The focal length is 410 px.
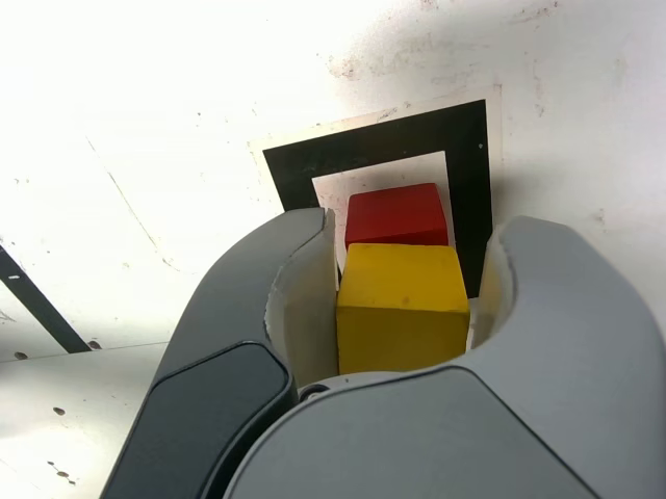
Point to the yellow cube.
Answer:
(401, 308)

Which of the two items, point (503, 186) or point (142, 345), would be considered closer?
point (503, 186)

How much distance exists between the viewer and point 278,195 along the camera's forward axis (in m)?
0.198

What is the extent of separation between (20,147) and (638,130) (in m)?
0.278

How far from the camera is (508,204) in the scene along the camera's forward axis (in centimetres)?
19.0

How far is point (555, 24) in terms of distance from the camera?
0.147 m

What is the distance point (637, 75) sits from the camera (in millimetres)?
154

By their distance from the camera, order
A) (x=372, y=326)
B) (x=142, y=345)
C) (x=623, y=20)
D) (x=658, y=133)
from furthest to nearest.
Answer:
(x=142, y=345), (x=658, y=133), (x=623, y=20), (x=372, y=326)

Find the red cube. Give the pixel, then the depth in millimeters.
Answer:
(395, 214), 169 millimeters

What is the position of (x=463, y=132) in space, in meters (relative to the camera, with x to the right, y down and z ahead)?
(0.057, -0.050, 0.172)

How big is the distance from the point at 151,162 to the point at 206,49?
6.1 cm

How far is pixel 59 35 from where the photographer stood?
16.4 cm

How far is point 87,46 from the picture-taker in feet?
0.543

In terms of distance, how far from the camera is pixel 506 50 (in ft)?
0.503

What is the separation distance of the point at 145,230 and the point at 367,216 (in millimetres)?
123

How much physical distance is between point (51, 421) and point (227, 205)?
28.5cm

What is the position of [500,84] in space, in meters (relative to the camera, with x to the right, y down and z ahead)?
(0.068, -0.066, 0.160)

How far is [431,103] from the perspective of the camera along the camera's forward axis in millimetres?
167
